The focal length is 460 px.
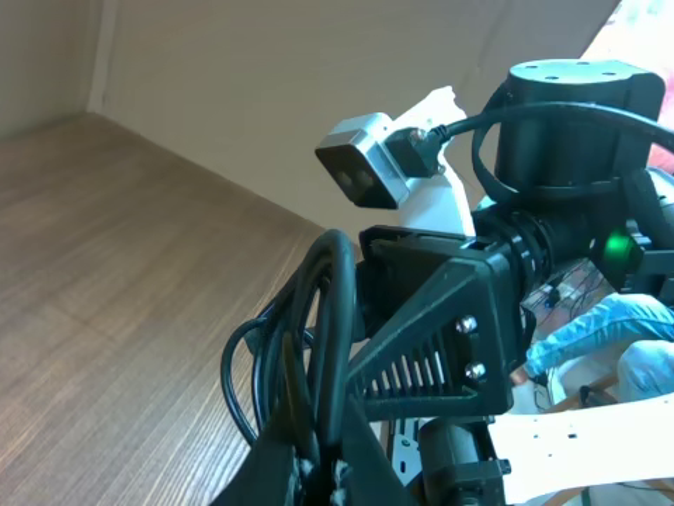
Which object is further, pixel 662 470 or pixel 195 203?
pixel 195 203

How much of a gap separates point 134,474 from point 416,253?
0.380 meters

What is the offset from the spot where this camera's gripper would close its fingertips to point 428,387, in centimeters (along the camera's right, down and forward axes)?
(4.1, 2.0, 8.9)

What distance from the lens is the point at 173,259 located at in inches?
26.85

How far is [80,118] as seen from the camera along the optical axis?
89.4 cm

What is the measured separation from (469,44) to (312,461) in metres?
0.818

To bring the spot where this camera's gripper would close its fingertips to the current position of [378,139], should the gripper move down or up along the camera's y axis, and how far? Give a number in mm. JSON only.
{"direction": "up", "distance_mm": 85}

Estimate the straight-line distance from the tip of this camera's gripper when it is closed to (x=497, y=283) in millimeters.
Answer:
114

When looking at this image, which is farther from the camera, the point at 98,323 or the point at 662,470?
the point at 98,323

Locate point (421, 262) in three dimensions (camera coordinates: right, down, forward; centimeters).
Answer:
(3.7, 0.4, 20.1)

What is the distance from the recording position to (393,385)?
0.176 m

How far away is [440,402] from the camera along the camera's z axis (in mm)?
179

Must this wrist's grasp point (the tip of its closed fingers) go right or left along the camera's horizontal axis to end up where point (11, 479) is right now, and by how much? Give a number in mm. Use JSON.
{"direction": "left", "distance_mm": 275}

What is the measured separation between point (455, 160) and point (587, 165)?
0.633 m

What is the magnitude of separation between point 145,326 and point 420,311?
48.1 centimetres

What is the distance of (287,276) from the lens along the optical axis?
30.35 inches

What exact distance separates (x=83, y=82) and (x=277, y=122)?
39.4 centimetres

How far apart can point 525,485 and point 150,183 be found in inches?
28.90

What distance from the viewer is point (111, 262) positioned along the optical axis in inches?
24.57

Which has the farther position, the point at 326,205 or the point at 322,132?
the point at 326,205

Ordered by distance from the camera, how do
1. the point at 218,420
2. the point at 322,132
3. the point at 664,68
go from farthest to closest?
the point at 664,68, the point at 322,132, the point at 218,420

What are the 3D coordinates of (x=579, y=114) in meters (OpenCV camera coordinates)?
(0.107, -0.061, 0.204)

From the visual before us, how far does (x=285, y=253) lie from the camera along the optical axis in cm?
82.4

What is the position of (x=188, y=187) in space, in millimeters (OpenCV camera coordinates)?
(-284, -125, 861)

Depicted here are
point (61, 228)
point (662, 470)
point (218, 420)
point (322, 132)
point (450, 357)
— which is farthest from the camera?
point (322, 132)

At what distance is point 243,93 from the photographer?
2.849ft

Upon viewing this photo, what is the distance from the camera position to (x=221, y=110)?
89.2cm
